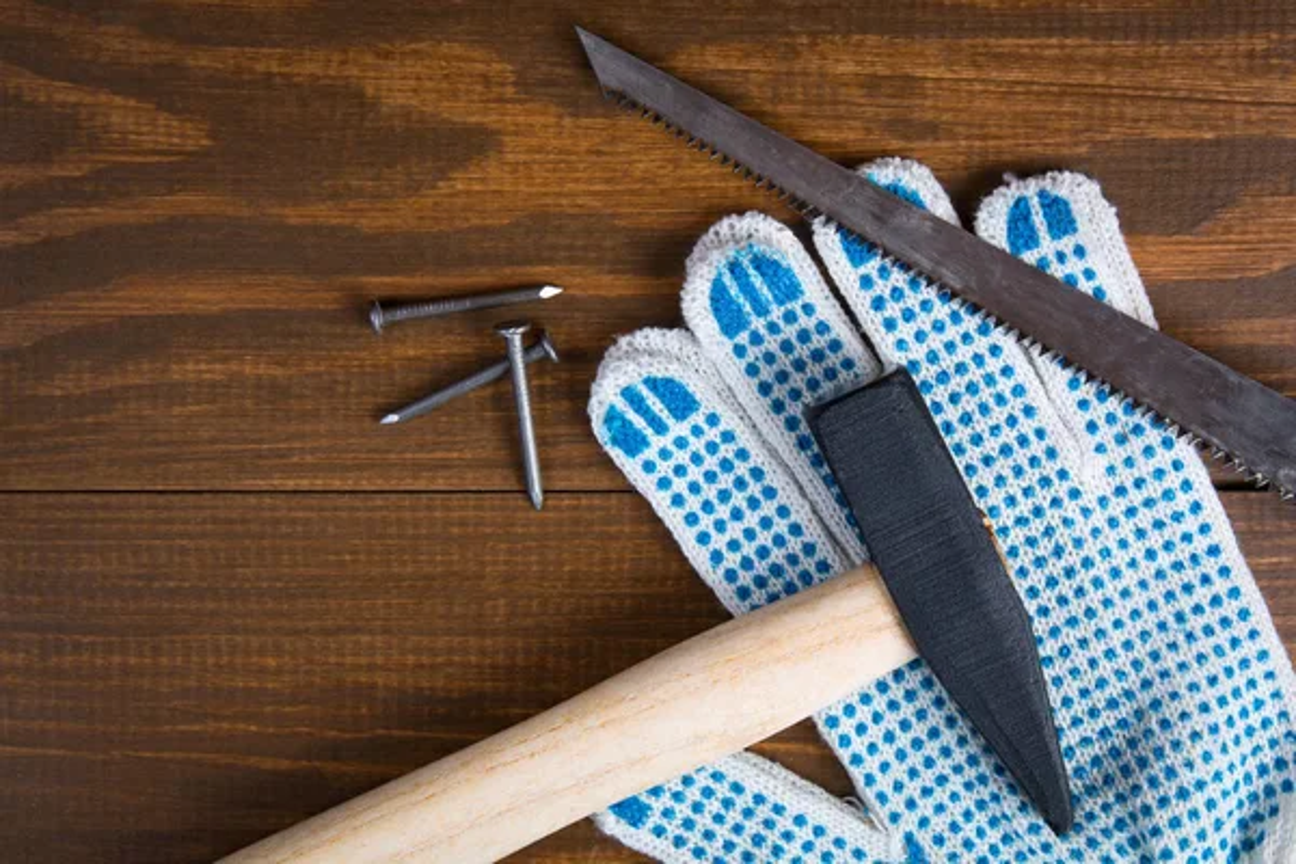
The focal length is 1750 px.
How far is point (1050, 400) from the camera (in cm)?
40.7
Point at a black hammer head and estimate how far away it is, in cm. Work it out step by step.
Position in the image: (945, 577)
Opposite edges: (854, 392), (1065, 828)
Size in pixels = √((1065 − 854)² + (828 − 392)²) = 484 px
Physical size ≈ 10.7 cm
Depth = focal length × physical size ÷ size in pixels = 1750 × 10.7 ÷ 484 = 38.7 cm
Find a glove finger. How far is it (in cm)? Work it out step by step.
Position in the image: (957, 372)
Opposite edges: (862, 169), (1053, 506)
Size in pixels = √((1053 − 862)² + (506 − 169)²) = 387 px
Physical size ≈ 9.0 cm
Depth = focal length × physical size ÷ size in pixels = 1750 × 9.0 ÷ 387 = 40.7 cm
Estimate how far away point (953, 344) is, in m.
0.41
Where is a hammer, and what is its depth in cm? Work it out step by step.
Position in the image: (746, 670)
Opposite edges: (227, 858), (999, 554)
Size in pixels = √((999 − 227)² + (858 − 554)²) = 830 px
Physical size ≈ 18.1 cm
Depth = focal length × physical size ÷ size in pixels = 1750 × 18.1 ÷ 830 = 38.2 cm
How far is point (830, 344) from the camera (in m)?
0.41
